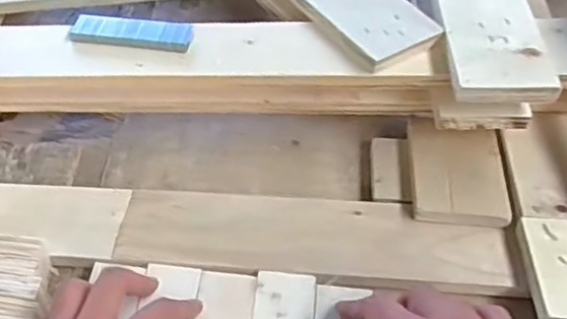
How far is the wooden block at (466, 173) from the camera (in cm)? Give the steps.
Edge pixels: (459, 130), (459, 224)
Physical size ~ 7.5 cm
Apparent size = 224 - 130 = 94 px
Focal length ~ 650 px
Depth = focal length * physical size / apparent size = 650 * 7.5 / 94 = 51.9 cm
